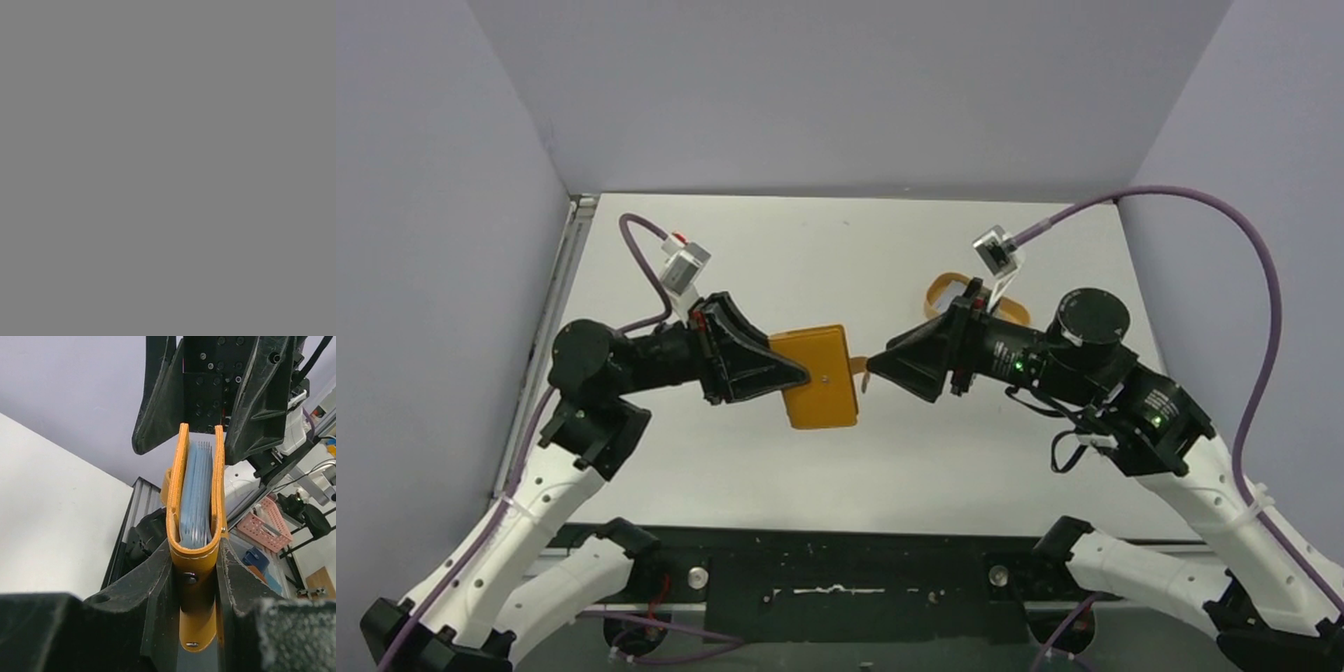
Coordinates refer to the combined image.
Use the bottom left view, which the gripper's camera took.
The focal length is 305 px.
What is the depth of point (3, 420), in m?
0.698
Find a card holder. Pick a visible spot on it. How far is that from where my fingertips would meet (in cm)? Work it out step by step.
Where the fingertips would meet: pixel (201, 541), depth ~ 14.9 cm
Card holder: pixel (197, 546), depth ~ 9.9 cm
Ahead = object depth - fingertip depth = 9.9 - 14.9 = -5.0 cm
Right of the fingertips ~ 0.0 cm
Down from the fingertips ~ -0.4 cm
Total distance = sqrt(ahead**2 + right**2 + down**2) = sqrt((-5.0)**2 + 0.0**2 + (-0.4)**2) = 5.0 cm
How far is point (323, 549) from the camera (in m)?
2.993
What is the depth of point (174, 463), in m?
0.122
